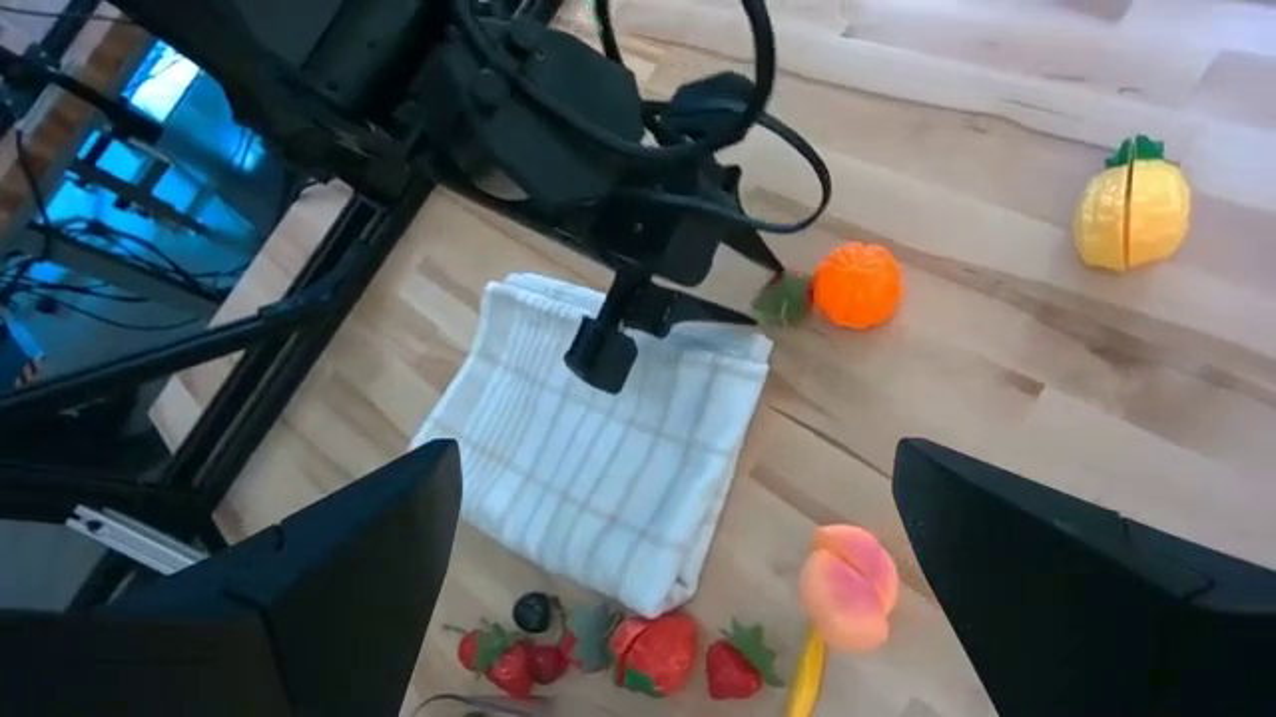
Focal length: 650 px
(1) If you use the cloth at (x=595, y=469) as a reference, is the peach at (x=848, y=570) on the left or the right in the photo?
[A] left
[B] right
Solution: [B]
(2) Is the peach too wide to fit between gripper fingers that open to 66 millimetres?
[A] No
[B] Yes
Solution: [A]
